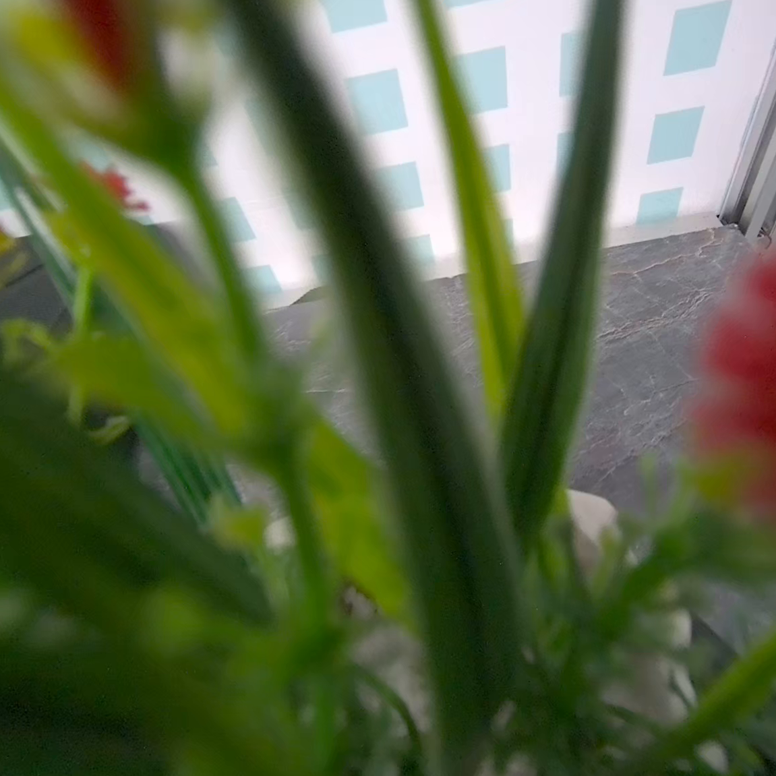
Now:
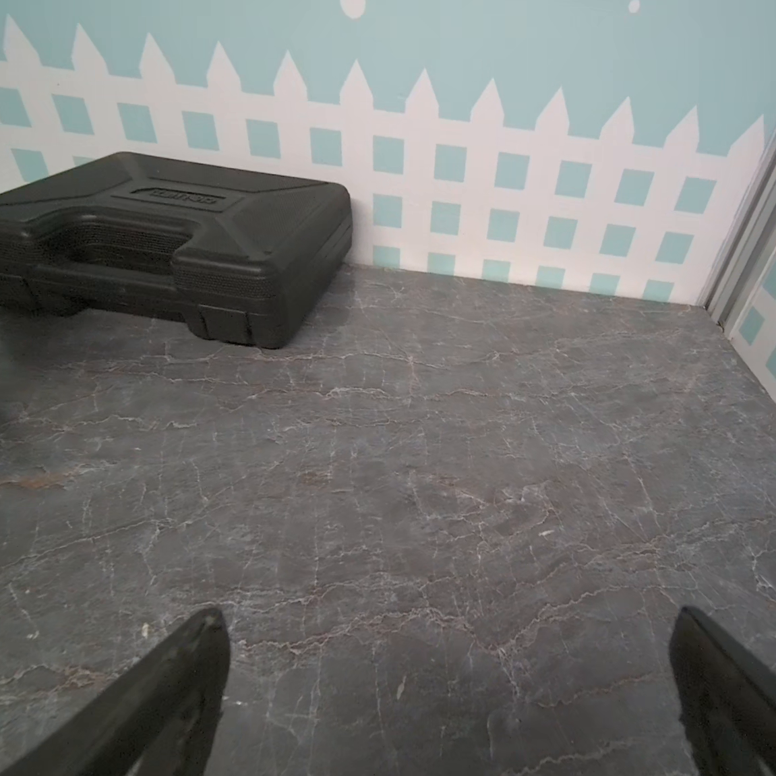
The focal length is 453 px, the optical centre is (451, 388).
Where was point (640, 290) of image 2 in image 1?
[634, 214]
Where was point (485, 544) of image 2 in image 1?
out of view
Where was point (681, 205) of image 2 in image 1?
[675, 59]
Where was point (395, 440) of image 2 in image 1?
hidden
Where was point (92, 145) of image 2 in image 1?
out of view
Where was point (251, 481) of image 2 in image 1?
out of view
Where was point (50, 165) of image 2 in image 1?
out of view
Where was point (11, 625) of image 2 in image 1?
out of view
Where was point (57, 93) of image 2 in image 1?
out of view
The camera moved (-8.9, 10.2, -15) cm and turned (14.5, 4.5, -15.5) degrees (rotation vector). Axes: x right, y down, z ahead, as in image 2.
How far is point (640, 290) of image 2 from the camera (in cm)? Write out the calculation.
In image 1: (634, 214)
Lens distortion: small, but non-square pixels can throw off triangulation
Depth by eye ≈ 50.4 cm
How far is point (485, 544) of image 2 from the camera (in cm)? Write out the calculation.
In image 1: out of view, so can't triangulate
Depth by eye ≈ 23.3 cm
